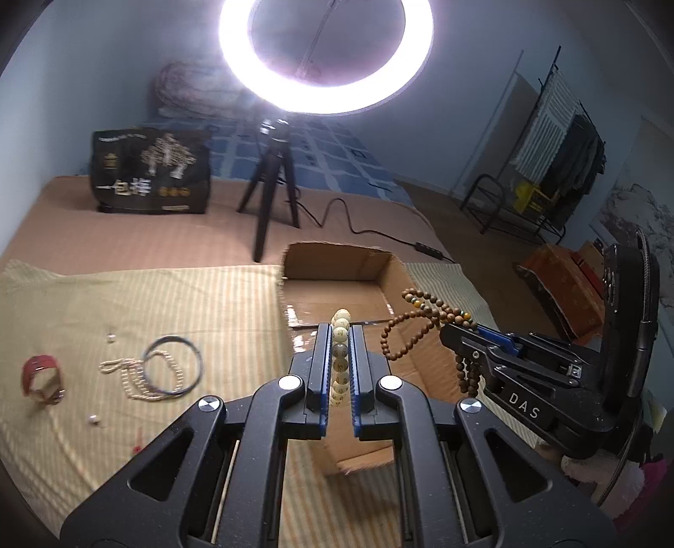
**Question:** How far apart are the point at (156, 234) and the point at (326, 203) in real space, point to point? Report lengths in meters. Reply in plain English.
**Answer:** Roughly 0.351 m in a straight line.

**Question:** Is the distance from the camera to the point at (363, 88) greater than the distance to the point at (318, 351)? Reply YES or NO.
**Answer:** YES

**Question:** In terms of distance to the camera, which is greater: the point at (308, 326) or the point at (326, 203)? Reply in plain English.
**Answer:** Probably the point at (326, 203).

